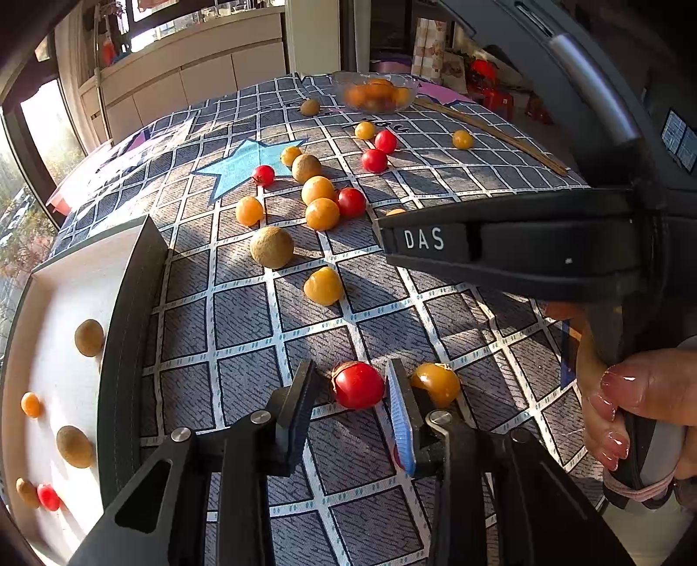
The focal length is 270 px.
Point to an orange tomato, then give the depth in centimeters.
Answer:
(437, 383), 10.6 centimeters

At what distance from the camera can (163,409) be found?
0.112 meters

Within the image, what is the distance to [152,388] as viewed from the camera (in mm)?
118

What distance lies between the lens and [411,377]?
113 millimetres

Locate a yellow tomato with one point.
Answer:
[323, 285]

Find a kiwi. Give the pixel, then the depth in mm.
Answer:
[271,246], 147 mm

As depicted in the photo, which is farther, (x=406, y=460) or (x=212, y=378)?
(x=212, y=378)

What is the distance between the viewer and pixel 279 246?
149mm

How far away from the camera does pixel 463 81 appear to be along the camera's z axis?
4.542 ft

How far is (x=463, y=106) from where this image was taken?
1.172 feet

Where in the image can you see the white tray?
[57, 348]

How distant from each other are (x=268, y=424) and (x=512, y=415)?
4.63 inches

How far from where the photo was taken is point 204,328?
0.138 m

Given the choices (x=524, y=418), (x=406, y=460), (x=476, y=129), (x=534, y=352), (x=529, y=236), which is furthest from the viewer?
(x=476, y=129)

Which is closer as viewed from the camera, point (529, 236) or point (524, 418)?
point (529, 236)

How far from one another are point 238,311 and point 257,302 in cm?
1.2

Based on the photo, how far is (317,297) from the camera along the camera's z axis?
0.139 meters

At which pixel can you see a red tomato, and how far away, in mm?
[358, 384], 108 mm

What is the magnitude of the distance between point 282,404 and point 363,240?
12.0 cm

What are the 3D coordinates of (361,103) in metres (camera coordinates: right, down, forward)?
(0.014, -0.263, 0.296)

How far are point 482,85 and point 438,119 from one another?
2.055 meters

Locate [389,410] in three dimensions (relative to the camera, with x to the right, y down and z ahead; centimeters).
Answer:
(1.8, 5.3, 11.8)
